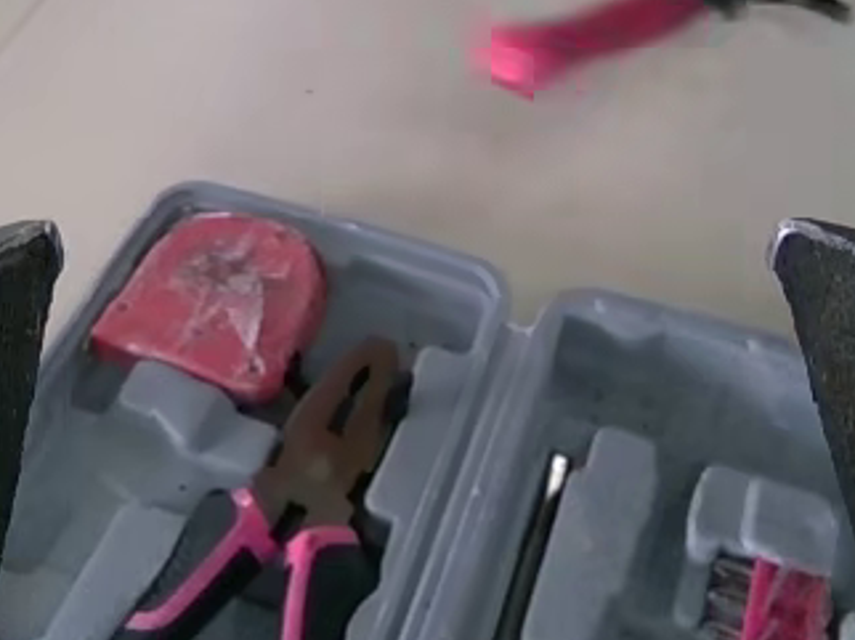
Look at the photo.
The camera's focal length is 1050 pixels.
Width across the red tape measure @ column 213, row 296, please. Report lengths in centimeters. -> About 5.8 cm.
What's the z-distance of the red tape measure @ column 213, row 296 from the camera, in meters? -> About 0.309 m.
